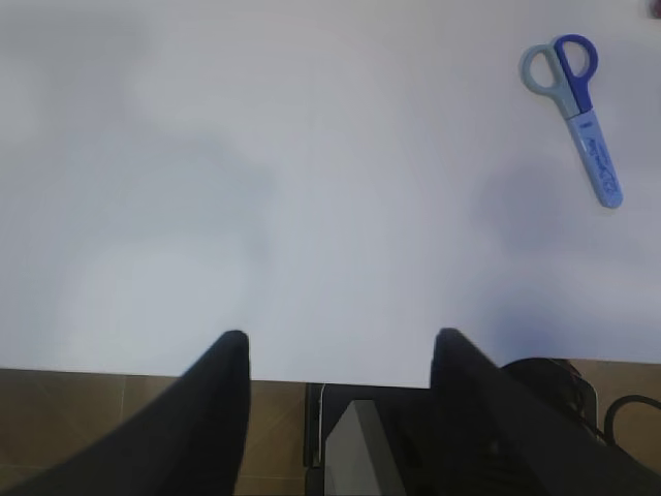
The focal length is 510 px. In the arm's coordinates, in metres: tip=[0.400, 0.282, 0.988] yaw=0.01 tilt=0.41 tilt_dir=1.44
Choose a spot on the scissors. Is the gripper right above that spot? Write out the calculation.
Scissors: at (568, 90)
Going straight down, the gripper lands at: (314, 288)
Error right in the picture ≈ 0.172 m
Error up in the picture ≈ 0.137 m
Picture right, in the arm's axes = (cos(yaw), sin(yaw)) = (cos(0.01), sin(0.01)) = (1.000, 0.010)
Picture up, in the arm's axes = (-sin(yaw), cos(yaw)) = (-0.010, 1.000)
Move = error right · picture right + error up · picture up = 0.172 · (1.000, 0.010) + 0.137 · (-0.010, 1.000) = (0.171, 0.139) m
New position = tip + move = (0.400, 0.282) + (0.171, 0.139) = (0.571, 0.421) m
Length of the move = √(0.171² + 0.139²) = 0.220 m
Lined up (within 0.02 m)? 0.220 ≥ 0.02, so no
